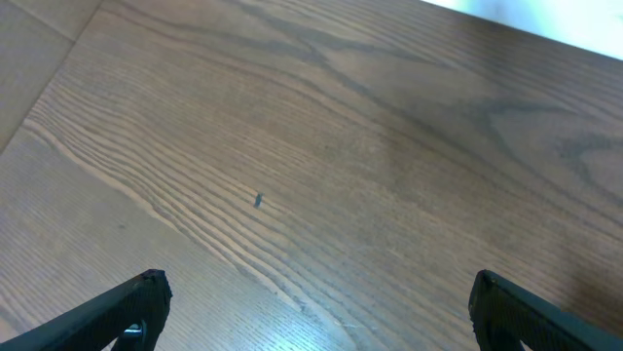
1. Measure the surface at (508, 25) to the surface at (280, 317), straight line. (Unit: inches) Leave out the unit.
14.8
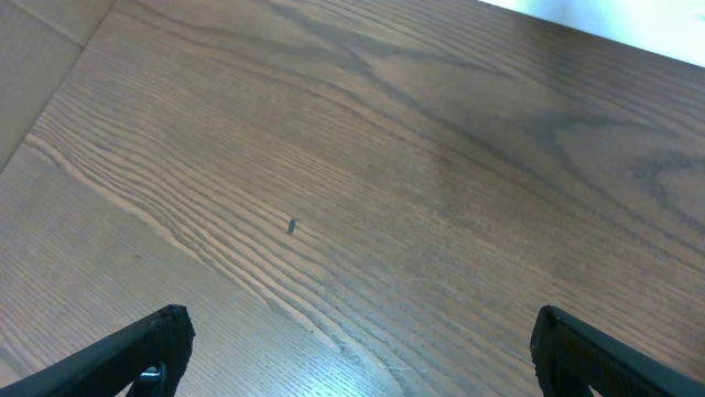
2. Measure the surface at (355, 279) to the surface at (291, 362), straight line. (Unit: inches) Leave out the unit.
3.6
